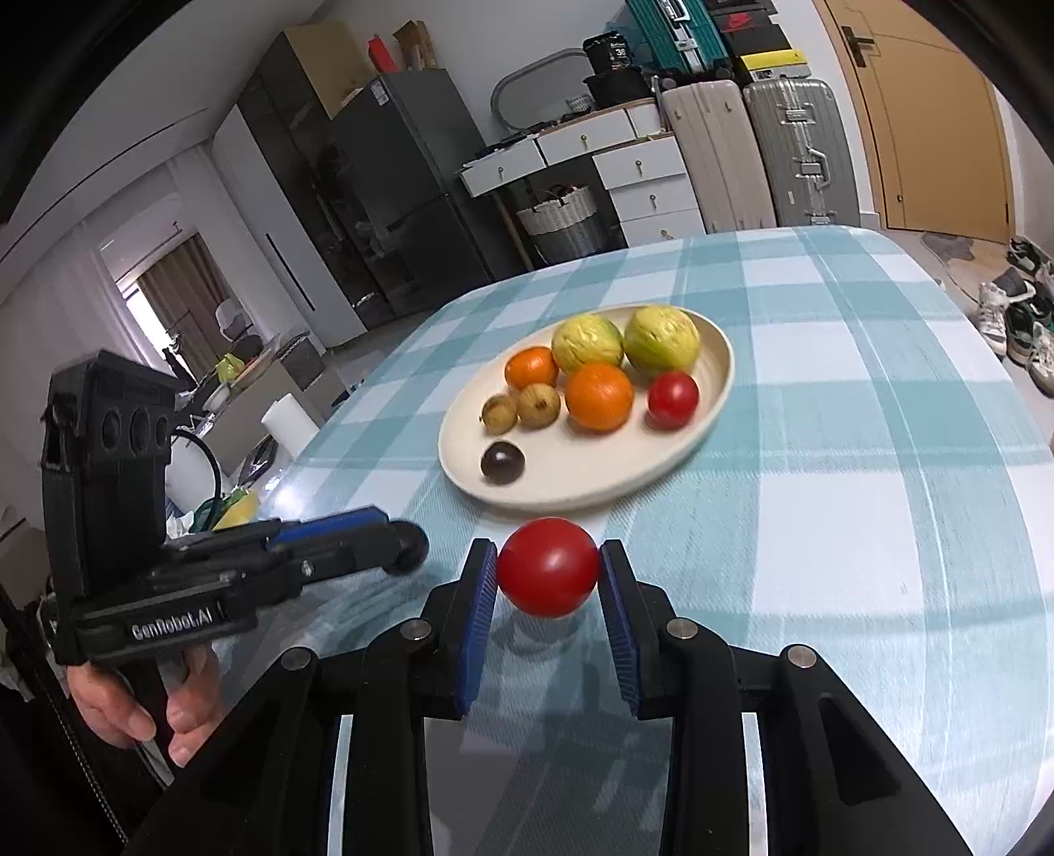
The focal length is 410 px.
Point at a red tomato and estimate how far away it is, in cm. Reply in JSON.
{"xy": [549, 575], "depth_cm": 11.1}
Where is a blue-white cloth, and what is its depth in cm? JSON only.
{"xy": [857, 428], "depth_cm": 16.9}
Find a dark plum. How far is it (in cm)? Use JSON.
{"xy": [502, 461], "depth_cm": 23.3}
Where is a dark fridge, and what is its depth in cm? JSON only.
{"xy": [396, 198], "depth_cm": 174.0}
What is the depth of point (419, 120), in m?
1.41
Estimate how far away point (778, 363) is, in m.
0.23
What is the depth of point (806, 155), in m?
0.91
